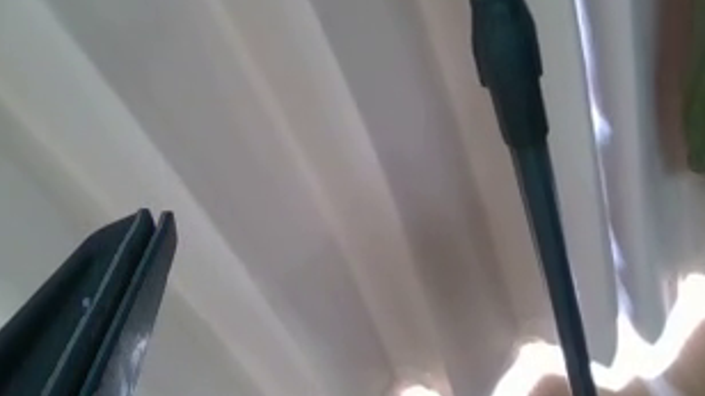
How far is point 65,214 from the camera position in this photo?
74.2 centimetres

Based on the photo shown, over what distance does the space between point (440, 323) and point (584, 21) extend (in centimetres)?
43.6

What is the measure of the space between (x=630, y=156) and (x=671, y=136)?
49 millimetres

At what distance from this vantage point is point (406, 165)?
77.5 centimetres

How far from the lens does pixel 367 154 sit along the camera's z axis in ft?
2.41

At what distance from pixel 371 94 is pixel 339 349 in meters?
0.40

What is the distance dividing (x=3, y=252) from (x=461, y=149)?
0.48 meters

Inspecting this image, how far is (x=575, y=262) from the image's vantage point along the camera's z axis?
0.93 metres

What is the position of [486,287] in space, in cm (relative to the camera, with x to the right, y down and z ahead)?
(17.4, 11.8, 97.4)

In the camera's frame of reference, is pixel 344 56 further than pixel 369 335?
No

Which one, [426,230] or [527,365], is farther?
[527,365]

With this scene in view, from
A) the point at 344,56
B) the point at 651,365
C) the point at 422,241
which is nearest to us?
the point at 344,56

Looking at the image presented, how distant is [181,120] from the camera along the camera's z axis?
2.174 feet

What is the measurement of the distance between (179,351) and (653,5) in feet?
2.13

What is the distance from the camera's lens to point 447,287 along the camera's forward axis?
0.92m

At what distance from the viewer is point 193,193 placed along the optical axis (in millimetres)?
696

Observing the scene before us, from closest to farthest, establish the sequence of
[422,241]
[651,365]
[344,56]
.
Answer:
[344,56]
[422,241]
[651,365]

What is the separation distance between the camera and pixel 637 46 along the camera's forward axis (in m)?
0.69

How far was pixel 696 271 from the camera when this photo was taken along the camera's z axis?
1038 mm

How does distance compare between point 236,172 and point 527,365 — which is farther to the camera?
point 527,365

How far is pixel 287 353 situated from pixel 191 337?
0.12 m

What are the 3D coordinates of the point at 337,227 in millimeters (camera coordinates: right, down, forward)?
(-19, 35, 858)

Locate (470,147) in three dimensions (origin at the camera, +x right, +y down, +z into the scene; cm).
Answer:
(12.6, -5.4, 82.0)
